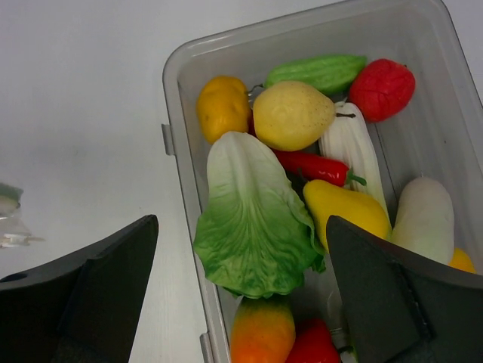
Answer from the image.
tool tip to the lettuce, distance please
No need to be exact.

0.13 m

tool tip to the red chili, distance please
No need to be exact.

0.19 m

